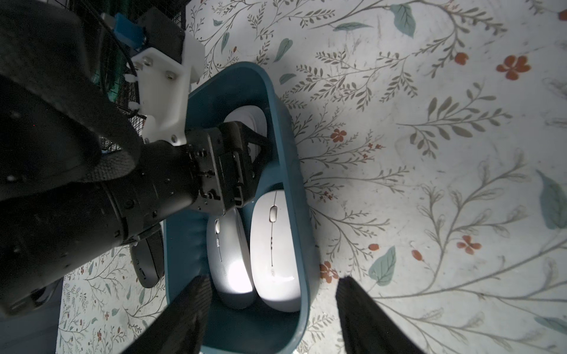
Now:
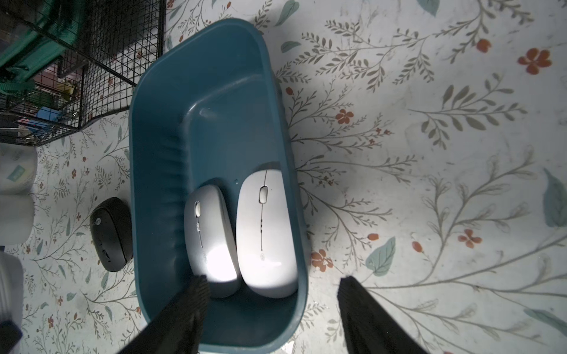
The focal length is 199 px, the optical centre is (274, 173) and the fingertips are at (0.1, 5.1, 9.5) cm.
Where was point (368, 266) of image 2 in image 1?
[371, 276]
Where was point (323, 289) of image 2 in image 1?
[330, 300]
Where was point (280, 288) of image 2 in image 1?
[290, 301]
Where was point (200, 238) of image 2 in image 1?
[219, 253]
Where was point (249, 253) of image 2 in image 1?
[262, 268]
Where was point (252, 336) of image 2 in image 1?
[263, 344]
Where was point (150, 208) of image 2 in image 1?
[179, 224]
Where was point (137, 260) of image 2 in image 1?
[167, 276]
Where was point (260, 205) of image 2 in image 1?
[270, 224]
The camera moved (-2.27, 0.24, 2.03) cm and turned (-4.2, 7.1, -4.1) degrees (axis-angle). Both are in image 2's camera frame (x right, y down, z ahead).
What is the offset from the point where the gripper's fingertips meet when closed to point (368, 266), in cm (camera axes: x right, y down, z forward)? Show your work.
In image 1: (371, 276)
Lens distortion: small
Corrected for the turn = (371, 276) rotated by (4.2, -7.1, 4.1) degrees = (333, 259)
Shift in x = 333 - 368 = -35 px
Pixels from centre = 333 - 274 = 59 px
Depth = (focal length * move right - pixels from centre * move ahead) / shift = (199 * (-2.27) - 59 * 2.03) / (-35) = (-451.73 - 119.77) / (-35) = -571.5 / (-35) = 16.3 cm
Right of the camera ~ 7.7 cm
Down from the camera ~ 7.2 cm
From the fingertips = (right, down, depth) - fingertips = (7.7, 7.2, 16.3) - (0.1, 5.1, 9.5) = (7.6, 2.1, 6.8) cm
Between the fingers? no
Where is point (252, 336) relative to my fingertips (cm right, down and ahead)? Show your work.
In image 1: (263, 344)
Lens distortion: small
Corrected for the turn = (263, 344) rotated by (4.2, -7.1, 4.1) degrees = (228, 321)
Shift in x = 228 - 252 = -24 px
Pixels from centre = 228 - 274 = -46 px
Depth = (focal length * move right - pixels from centre * move ahead) / shift = (199 * (-2.27) - (-46) * 2.03) / (-24) = (-451.73 - (-93.38)) / (-24) = -358.35 / (-24) = 14.9 cm
Right of the camera ~ -1.7 cm
Down from the camera ~ 11.4 cm
From the fingertips = (right, down, depth) - fingertips = (-1.7, 11.4, 14.9) - (0.1, 5.1, 9.5) = (-1.8, 6.3, 5.4) cm
Between the fingers? no
